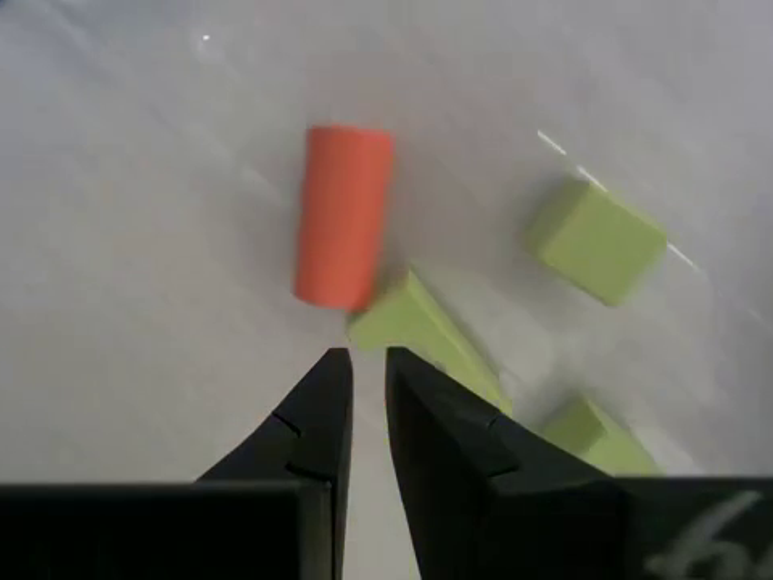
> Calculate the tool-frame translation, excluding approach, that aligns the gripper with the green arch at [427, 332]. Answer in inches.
0.9 to the right and 0.8 down
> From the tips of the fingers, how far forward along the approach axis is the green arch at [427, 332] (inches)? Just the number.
2.6
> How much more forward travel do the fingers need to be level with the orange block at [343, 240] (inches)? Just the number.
3.1
